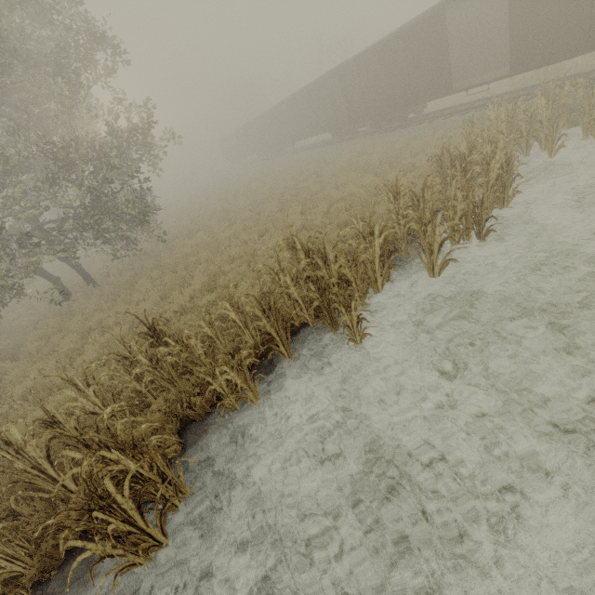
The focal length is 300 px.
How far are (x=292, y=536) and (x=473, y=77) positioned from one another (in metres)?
22.2

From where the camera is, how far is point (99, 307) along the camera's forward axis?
12500mm

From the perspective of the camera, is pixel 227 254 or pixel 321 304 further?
pixel 227 254

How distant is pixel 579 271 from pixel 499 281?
1.23 meters

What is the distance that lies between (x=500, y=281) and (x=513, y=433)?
3.21 meters

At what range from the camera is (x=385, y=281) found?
21.3 ft

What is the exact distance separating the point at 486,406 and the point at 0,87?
16.8m

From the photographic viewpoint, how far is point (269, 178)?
80.7 feet

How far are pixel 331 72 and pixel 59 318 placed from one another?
22724mm

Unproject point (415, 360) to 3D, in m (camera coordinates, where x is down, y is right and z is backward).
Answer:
(1.07, 2.01, -5.07)

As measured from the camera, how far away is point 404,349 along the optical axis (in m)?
5.32

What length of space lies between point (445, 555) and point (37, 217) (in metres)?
16.9

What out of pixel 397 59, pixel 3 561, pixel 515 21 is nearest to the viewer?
pixel 3 561

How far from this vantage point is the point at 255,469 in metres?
4.43

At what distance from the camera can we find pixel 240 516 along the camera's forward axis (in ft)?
13.1

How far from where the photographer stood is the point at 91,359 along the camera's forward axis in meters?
8.37

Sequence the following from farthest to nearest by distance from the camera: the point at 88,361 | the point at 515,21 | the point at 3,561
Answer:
the point at 515,21 → the point at 88,361 → the point at 3,561

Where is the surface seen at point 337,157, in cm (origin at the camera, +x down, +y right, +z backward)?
(-1021, 295, -2170)

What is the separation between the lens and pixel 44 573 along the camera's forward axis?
416 centimetres

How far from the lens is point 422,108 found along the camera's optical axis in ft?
63.9

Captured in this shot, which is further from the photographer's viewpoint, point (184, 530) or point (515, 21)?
point (515, 21)

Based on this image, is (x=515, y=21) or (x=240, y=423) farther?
(x=515, y=21)

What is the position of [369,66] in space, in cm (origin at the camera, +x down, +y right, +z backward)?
(-1423, 444, -1833)
